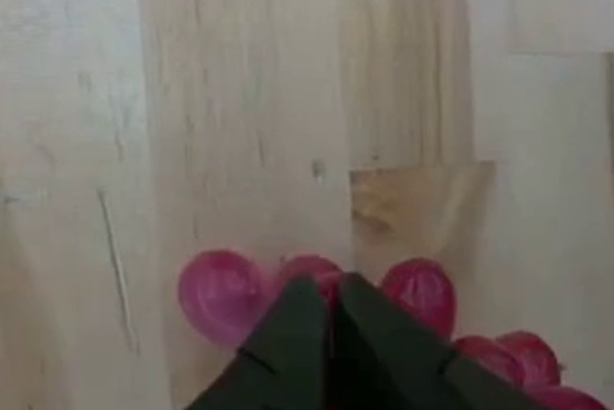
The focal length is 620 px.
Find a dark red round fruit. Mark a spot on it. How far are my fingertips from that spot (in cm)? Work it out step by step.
Where the fingertips would meet: at (329, 297), depth ≈ 11.0 cm
Dark red round fruit: at (222, 290), depth ≈ 12.2 cm
Forward = object depth - fingertip depth = 12.2 - 11.0 = 1.2 cm
Right of the fingertips ≈ -2.0 cm
Down from the fingertips ≈ 0.1 cm
Straight-line distance = √(forward² + right² + down²) = √(1.2² + (-2.0)² + 0.1²) = 2.3 cm
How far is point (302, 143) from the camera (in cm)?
13.6
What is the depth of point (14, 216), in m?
0.12
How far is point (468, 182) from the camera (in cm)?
14.8
